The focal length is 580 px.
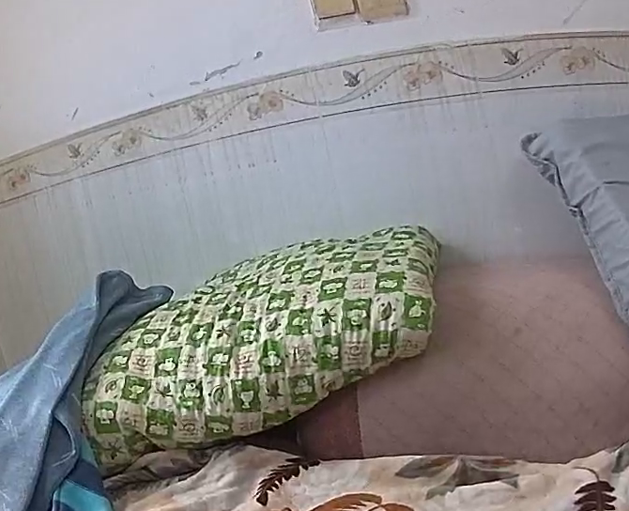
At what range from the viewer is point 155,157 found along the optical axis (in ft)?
3.725

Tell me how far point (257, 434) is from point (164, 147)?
0.625m

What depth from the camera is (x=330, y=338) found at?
72.9cm

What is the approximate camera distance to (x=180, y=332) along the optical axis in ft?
2.611

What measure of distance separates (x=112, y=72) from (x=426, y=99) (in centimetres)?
63.3

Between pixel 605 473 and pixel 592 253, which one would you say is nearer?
pixel 605 473

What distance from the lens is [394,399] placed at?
763 millimetres

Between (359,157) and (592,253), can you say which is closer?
(592,253)

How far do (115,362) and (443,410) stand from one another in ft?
1.523

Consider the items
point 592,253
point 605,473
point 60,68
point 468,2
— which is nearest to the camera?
point 605,473

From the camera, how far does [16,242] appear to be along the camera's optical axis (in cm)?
123.6

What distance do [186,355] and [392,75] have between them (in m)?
0.629

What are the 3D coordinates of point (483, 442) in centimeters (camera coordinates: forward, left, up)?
(73.1, -23.9, -23.7)

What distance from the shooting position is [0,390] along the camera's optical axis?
29.96 inches

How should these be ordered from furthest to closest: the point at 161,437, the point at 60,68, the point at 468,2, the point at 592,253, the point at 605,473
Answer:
the point at 60,68
the point at 468,2
the point at 592,253
the point at 161,437
the point at 605,473

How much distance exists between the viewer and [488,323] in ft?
2.591

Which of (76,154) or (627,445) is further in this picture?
(76,154)

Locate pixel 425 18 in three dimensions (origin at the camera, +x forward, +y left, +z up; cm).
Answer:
(99.7, -22.5, 43.8)

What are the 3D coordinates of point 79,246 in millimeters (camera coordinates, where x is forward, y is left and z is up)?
(1205, 516, 29)

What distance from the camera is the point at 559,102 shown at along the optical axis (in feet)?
3.174

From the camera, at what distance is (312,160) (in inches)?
42.28

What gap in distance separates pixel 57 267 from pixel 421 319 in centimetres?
87.5

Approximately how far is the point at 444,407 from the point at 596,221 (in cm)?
35.6
